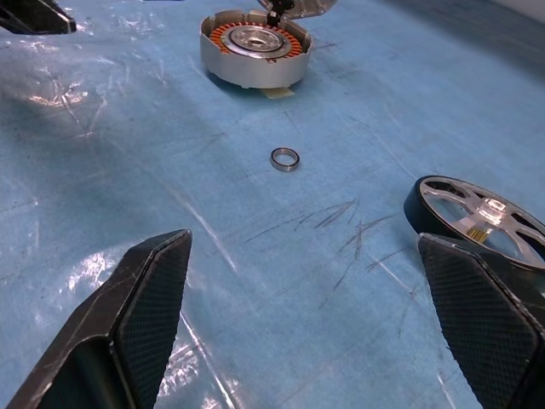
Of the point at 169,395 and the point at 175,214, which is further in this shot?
the point at 175,214

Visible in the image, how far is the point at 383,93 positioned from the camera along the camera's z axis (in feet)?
1.00

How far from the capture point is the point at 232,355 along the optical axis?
143mm

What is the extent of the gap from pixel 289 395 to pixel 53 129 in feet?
0.70

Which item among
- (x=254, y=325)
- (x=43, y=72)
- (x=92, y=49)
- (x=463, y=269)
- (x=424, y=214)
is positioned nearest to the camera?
(x=463, y=269)

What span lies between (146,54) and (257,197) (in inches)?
7.32

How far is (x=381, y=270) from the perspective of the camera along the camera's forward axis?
0.596 feet

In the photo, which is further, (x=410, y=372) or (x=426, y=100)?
(x=426, y=100)

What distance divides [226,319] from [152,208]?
0.251 ft

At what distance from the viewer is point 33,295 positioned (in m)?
0.15

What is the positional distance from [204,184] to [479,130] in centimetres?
24.0

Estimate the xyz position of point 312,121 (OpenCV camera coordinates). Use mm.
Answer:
(33, -66, 261)

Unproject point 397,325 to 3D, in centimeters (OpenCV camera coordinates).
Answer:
(6.2, 5.8, 16.2)

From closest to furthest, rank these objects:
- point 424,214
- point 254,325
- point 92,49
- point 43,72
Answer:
point 254,325 < point 424,214 < point 43,72 < point 92,49

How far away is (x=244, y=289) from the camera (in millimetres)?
164

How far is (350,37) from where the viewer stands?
0.38 metres

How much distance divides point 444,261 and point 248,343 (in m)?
0.09

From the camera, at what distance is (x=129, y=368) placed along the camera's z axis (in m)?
0.06

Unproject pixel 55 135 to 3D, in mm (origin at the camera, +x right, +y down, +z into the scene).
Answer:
(-138, -45, 214)

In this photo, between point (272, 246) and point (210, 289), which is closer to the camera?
point (210, 289)

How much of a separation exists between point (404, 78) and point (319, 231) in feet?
0.73

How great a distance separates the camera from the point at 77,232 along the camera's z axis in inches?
6.72

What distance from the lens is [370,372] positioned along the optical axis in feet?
0.48
